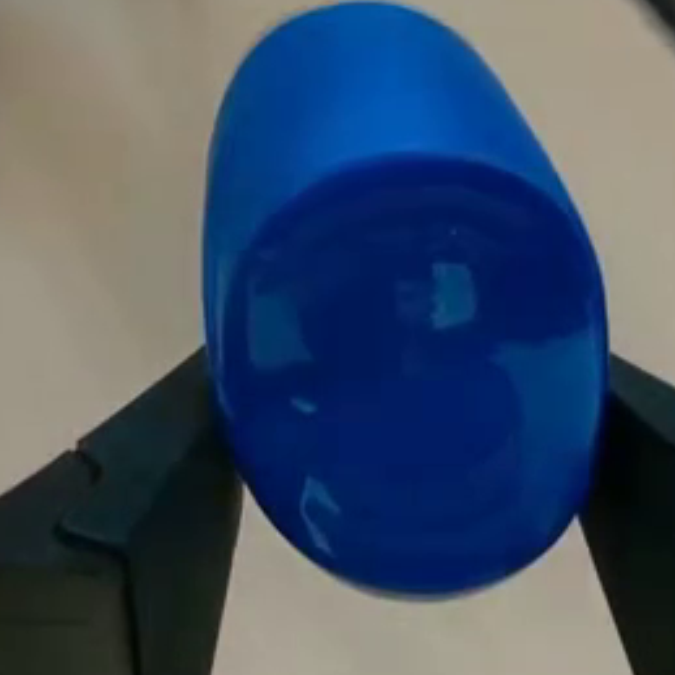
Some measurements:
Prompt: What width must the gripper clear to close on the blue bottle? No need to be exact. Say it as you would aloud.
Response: four centimetres

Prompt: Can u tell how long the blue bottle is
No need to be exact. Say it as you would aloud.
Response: six centimetres

